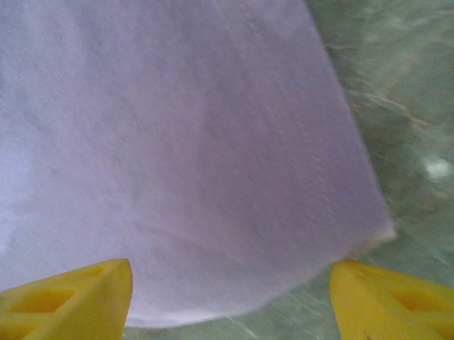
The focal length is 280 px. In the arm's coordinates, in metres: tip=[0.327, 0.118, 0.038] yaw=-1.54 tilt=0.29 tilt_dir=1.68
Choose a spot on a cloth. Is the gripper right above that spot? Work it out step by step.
Cloth: pixel (180, 138)
Spot straight below the gripper: (247, 228)
Error right in the picture ≈ -0.026 m
Error up in the picture ≈ 0.037 m
Picture right, in the arm's axes = (cos(yaw), sin(yaw)) = (cos(-1.54), sin(-1.54)) = (0.031, -1.000)
Picture up, in the arm's axes = (-sin(yaw), cos(yaw)) = (1.000, 0.031)
Move = error right × picture right + error up × picture up = -0.026 × (0.031, -1.000) + 0.037 × (1.000, 0.031) = (0.036, 0.027) m
Goal = tip + move = (0.327, 0.118) + (0.036, 0.027) = (0.363, 0.145) m
Length of the move = √(0.036² + 0.027²) = 0.045 m
Lined up (within 0.02 m)? 0.045 ≥ 0.02, so no
